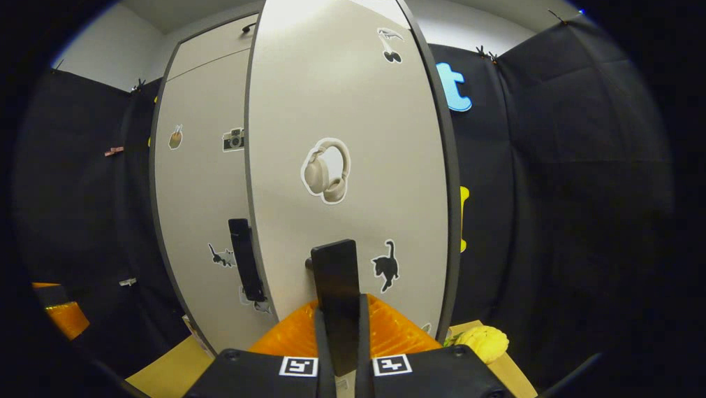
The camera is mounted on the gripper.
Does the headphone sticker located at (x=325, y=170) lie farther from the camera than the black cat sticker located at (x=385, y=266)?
No
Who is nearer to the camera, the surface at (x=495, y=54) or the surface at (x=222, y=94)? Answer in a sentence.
The surface at (x=222, y=94) is the nearer one.
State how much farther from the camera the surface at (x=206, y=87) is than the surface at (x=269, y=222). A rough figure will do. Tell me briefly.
Just about 8 cm.
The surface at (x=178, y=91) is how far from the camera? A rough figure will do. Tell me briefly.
About 20 cm from the camera.
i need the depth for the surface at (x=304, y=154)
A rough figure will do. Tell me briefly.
Roughly 13 cm from the viewpoint.
